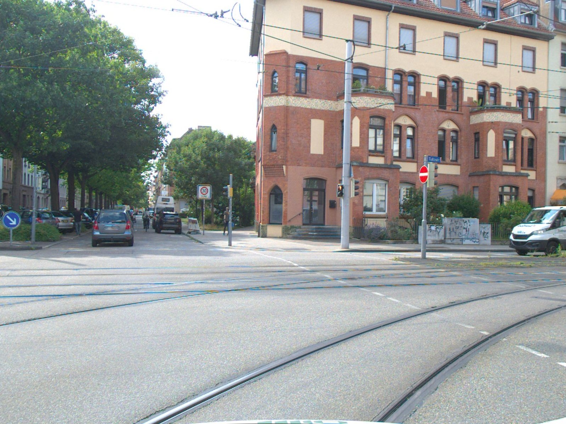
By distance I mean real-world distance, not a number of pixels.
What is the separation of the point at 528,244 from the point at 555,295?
1494 centimetres

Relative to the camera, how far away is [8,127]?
2853 centimetres

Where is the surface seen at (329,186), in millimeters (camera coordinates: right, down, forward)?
(2887, -1498, 35702)

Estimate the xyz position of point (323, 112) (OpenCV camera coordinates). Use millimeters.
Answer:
(2491, -5881, 35515)

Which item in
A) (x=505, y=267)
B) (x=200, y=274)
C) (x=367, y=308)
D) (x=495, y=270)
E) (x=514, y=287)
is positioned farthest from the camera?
(x=505, y=267)

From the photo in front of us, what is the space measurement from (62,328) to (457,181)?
3607cm

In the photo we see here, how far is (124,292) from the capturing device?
1054 centimetres

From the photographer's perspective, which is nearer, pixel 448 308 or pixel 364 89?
pixel 448 308

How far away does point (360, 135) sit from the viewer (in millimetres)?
34454

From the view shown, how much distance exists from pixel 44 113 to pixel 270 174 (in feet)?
43.7

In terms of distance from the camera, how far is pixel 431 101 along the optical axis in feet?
128

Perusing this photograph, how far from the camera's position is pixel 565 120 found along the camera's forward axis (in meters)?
43.8

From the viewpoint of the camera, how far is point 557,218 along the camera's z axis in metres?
26.7

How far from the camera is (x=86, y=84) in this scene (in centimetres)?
2708

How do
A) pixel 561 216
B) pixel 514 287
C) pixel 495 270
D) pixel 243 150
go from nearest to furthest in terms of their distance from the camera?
1. pixel 514 287
2. pixel 495 270
3. pixel 561 216
4. pixel 243 150

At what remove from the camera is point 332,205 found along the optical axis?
35755mm

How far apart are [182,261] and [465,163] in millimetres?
28212

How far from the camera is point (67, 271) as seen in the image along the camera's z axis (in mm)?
13982

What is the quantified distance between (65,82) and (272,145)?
1290 centimetres

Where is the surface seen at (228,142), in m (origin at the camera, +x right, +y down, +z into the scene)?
(-5.22, -6.37, 54.76)

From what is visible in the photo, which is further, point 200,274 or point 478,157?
point 478,157

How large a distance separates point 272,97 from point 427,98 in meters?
11.2

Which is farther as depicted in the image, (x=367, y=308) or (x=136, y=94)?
(x=136, y=94)
